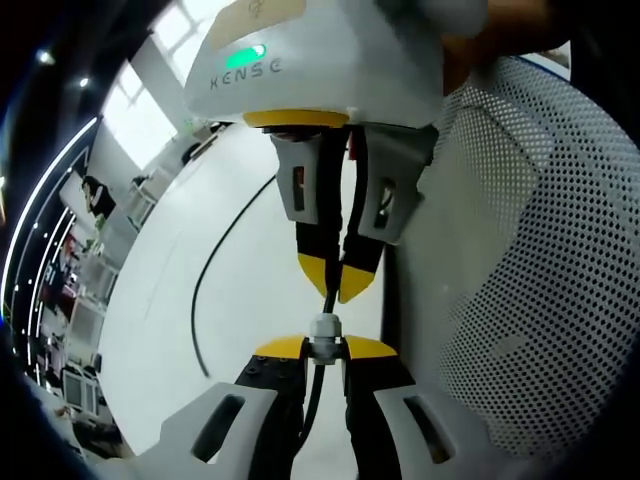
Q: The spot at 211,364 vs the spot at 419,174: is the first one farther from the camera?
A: Yes
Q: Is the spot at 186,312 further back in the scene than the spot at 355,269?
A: Yes
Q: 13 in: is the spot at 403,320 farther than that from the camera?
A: No
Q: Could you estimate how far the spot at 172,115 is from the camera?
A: Looks like 77.4 in.
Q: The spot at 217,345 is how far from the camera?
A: Looks like 10.6 in.
